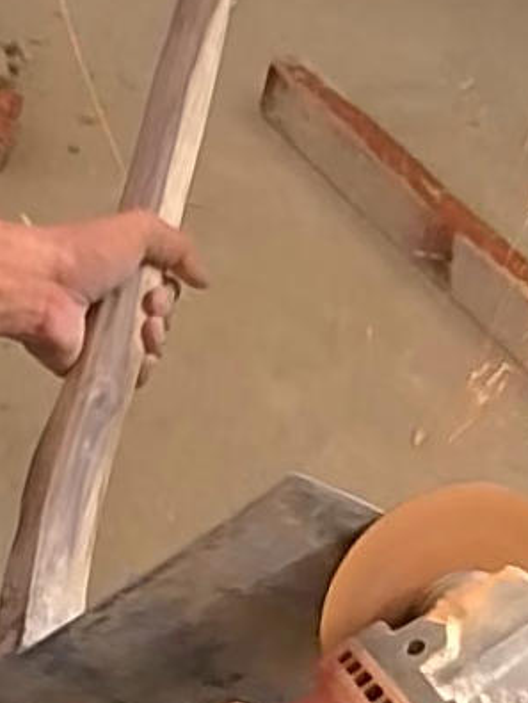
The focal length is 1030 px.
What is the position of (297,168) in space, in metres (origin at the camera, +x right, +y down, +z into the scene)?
(0.029, -0.163, 0.953)

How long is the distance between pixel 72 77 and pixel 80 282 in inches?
19.98

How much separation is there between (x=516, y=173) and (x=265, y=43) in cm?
26.7

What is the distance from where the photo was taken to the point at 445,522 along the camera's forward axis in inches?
14.12

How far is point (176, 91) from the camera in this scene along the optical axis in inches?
24.61

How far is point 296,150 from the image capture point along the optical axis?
0.96 m

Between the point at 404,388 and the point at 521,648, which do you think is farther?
the point at 404,388

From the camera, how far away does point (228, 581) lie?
0.36 meters

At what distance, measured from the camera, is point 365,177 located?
2.984 feet

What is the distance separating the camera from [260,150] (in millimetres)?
956

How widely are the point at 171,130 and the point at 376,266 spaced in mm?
304

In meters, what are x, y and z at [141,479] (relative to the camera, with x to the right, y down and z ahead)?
(-0.087, 0.091, 0.720)

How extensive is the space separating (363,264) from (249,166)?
0.474 feet

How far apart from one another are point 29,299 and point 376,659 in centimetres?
28.5

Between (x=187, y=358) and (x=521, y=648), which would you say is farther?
(x=187, y=358)

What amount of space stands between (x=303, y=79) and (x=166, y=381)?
0.32m

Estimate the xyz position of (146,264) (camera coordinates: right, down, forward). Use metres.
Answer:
(-0.067, -0.048, 0.588)

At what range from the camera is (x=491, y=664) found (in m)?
0.31

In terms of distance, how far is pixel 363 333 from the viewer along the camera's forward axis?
833 millimetres

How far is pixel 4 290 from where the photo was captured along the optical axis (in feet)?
1.70
